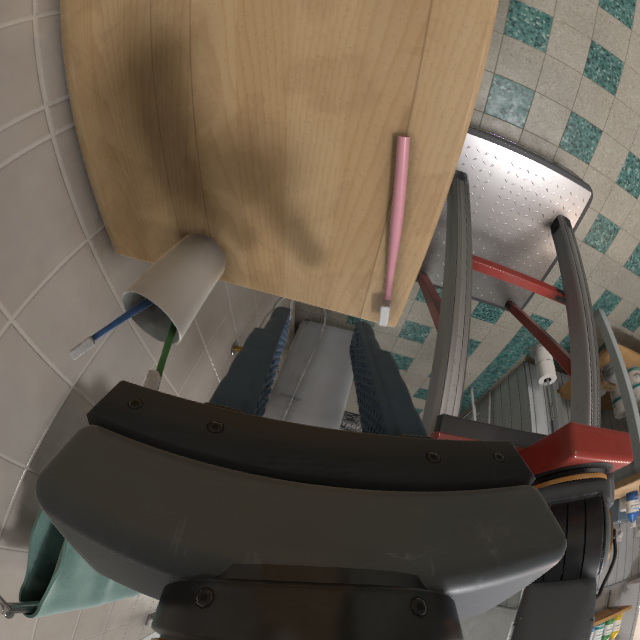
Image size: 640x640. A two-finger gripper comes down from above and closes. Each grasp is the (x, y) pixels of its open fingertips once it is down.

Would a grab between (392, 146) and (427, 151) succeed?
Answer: No

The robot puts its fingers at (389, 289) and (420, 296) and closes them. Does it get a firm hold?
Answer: No

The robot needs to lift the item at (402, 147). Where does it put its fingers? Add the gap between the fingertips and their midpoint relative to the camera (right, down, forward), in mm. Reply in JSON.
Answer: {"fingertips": [[376, 238], [412, 243]], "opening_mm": 30, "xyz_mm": [60, -64, 226]}

